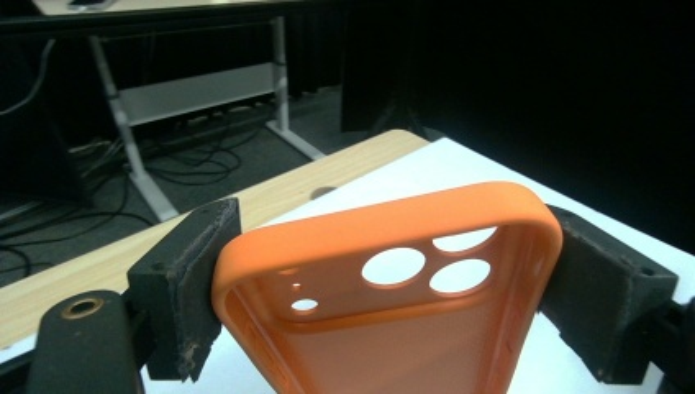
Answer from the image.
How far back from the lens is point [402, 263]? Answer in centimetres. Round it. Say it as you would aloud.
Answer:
Thirty-eight centimetres.
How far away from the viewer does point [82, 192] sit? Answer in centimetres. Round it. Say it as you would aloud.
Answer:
One hundred eighteen centimetres.
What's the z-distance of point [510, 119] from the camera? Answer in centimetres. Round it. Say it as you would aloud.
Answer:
One hundred twenty centimetres.
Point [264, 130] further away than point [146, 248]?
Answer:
Yes.
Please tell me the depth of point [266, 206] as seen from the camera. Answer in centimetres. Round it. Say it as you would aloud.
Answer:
Forty-seven centimetres.
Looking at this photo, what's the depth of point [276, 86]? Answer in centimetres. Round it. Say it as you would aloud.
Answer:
One hundred seventy-seven centimetres.
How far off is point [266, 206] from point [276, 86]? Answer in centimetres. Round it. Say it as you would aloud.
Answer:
One hundred forty-three centimetres.
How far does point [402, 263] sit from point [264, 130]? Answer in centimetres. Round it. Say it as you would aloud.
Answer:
One hundred seventy-two centimetres.
